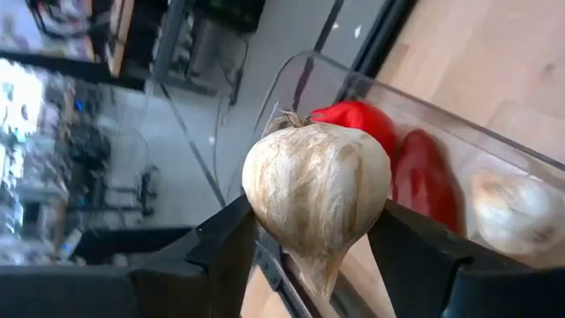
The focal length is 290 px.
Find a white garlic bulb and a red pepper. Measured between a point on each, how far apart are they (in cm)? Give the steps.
White garlic bulb: at (518, 208), depth ~ 15.9 cm
Red pepper: at (425, 185), depth ~ 20.1 cm
Gap in the image plane ~ 3.4 cm
Depth gap = 20.1 - 15.9 = 4.2 cm
Distance = sqrt(gap in the image plane**2 + depth gap**2) = sqrt(3.4**2 + 4.2**2) = 5.4 cm
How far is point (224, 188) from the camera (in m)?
2.28
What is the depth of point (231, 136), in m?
2.29
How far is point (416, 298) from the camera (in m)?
0.07
